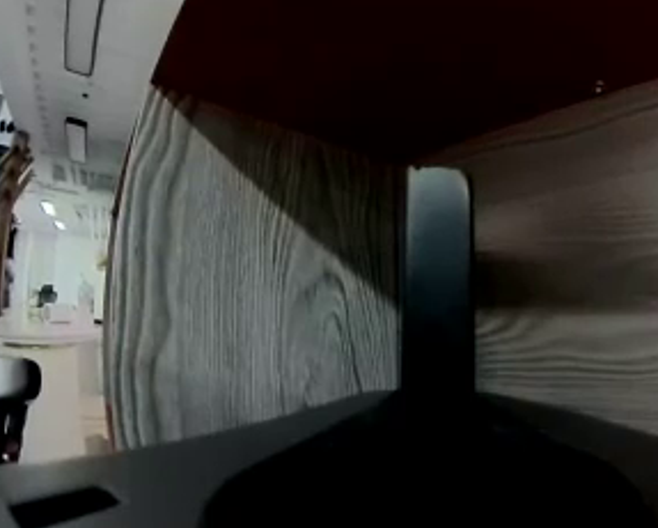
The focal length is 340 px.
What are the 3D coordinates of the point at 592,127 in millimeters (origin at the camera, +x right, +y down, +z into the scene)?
(101, -53, 102)

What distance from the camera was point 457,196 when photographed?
84 millimetres

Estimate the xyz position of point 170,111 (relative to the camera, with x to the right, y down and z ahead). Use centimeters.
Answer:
(-6.5, -5.8, 13.0)

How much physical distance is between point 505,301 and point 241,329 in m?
0.111

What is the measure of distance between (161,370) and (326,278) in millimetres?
80

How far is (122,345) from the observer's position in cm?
11.9

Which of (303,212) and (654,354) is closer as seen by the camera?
(654,354)

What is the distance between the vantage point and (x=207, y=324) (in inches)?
5.35

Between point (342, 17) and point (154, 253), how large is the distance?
10.2 centimetres

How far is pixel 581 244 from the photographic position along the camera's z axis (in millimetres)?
108

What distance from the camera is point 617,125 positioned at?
9.3 centimetres

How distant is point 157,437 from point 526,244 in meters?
0.161

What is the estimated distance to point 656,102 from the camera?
0.262ft

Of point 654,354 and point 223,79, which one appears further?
point 223,79

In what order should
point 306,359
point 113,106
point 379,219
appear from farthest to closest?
point 113,106 > point 379,219 > point 306,359

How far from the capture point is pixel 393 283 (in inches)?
7.51

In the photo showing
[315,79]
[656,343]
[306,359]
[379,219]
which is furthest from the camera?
[379,219]

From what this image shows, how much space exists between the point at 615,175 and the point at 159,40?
9.869 ft

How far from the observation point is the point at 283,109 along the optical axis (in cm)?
14.3

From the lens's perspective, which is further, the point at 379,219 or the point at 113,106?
the point at 113,106

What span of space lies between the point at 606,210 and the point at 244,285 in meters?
0.146

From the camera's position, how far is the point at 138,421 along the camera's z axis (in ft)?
0.387

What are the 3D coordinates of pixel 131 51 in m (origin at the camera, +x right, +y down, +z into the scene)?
(-1.622, -1.562, 2.371)
